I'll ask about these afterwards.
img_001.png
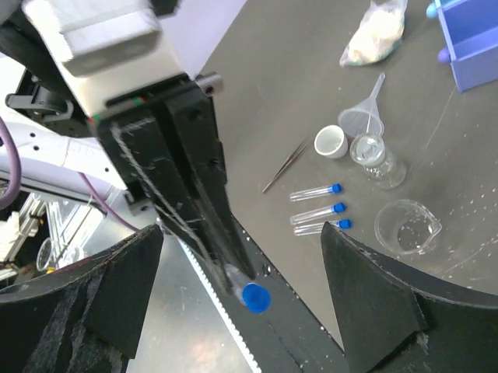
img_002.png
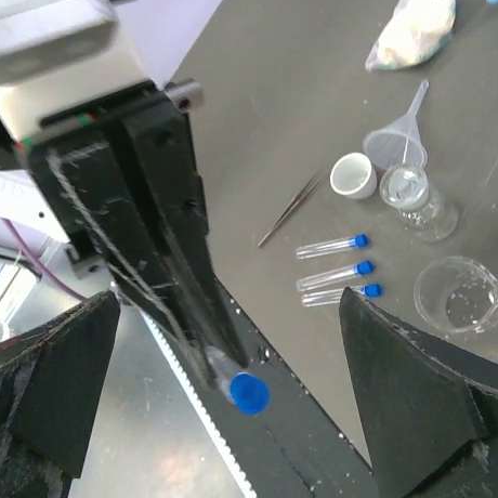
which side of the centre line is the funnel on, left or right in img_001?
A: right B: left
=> A
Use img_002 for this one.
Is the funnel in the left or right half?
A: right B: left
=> A
